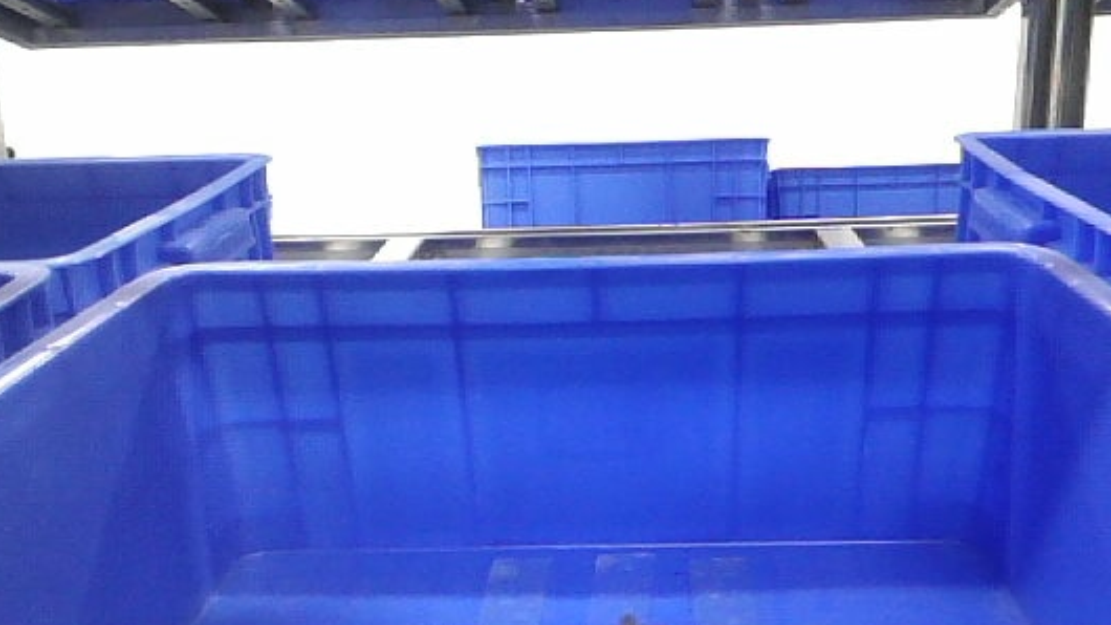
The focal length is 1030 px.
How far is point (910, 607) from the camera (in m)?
0.501
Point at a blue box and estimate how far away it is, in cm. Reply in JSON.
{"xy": [875, 191], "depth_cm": 186.9}
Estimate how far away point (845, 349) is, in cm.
51.0
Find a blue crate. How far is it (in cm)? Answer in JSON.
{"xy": [657, 181], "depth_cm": 154.3}
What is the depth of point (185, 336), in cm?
50.5
